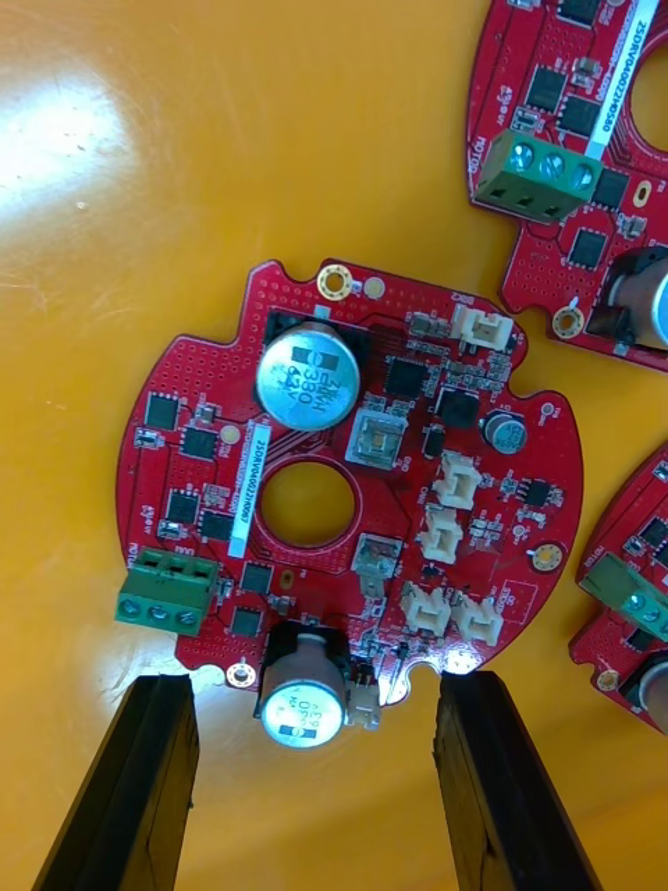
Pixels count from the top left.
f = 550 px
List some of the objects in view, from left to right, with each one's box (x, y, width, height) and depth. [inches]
red circuit board: [117, 262, 466, 442]; 4.0 in
red circuit board: [466, 0, 202, 370]; 3.6 in
red circuit board: [571, 443, 97, 284]; 5.3 in

